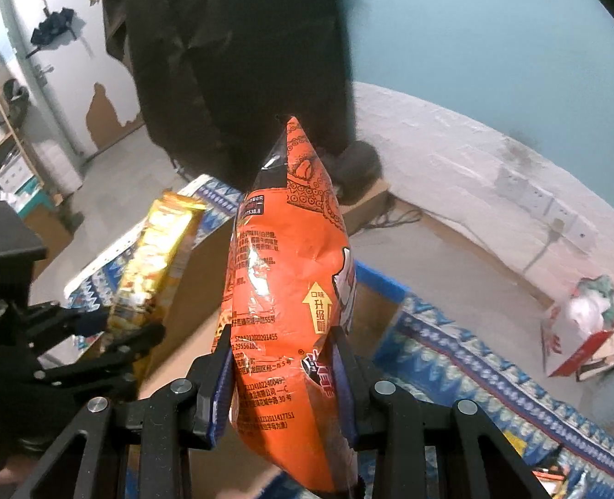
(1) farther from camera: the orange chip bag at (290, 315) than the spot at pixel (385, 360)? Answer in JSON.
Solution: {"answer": false}
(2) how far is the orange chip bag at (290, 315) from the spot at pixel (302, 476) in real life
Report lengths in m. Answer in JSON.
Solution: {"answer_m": 0.065}
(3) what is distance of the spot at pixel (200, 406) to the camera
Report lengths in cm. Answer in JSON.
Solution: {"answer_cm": 6.6}
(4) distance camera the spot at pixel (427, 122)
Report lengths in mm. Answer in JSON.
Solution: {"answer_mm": 696}
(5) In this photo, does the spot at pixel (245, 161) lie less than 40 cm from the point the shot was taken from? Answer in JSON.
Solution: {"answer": false}
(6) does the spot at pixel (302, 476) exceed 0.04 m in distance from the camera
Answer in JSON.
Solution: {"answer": true}
